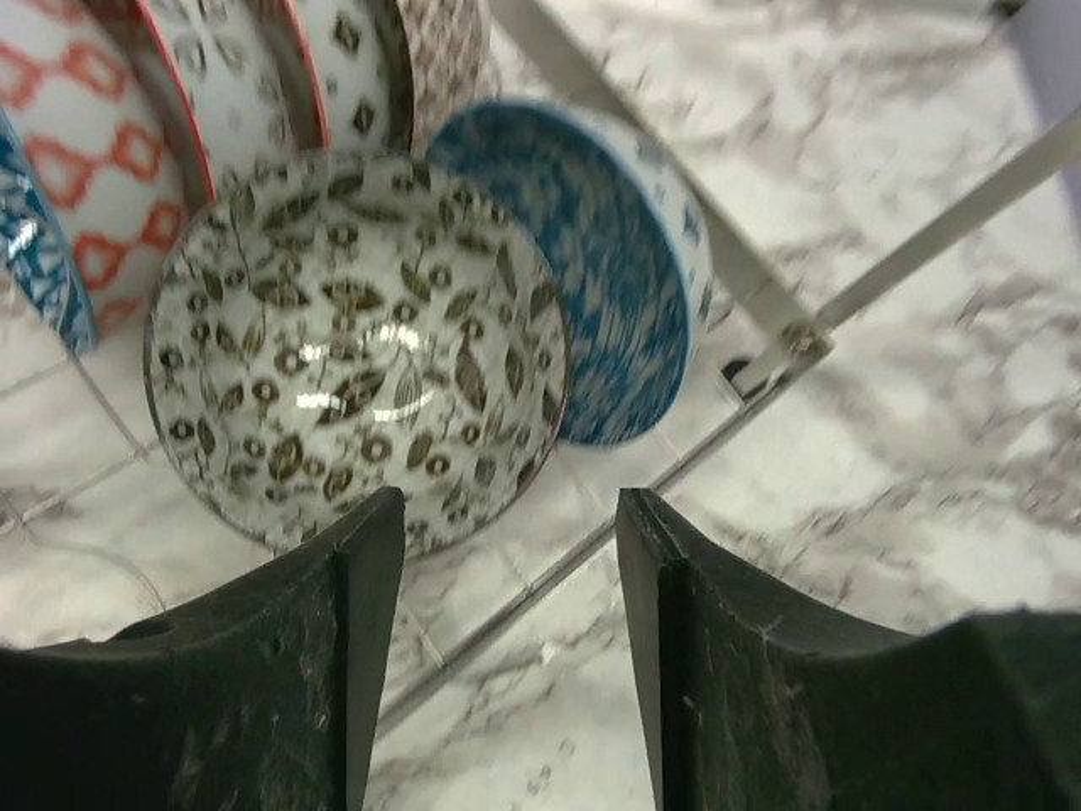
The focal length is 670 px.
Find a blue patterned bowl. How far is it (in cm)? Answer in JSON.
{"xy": [625, 359], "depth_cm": 22.4}
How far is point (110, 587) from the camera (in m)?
0.24
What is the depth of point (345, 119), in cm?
19.8
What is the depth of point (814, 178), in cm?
38.7
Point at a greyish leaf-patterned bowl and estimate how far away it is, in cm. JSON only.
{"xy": [358, 330], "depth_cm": 22.9}
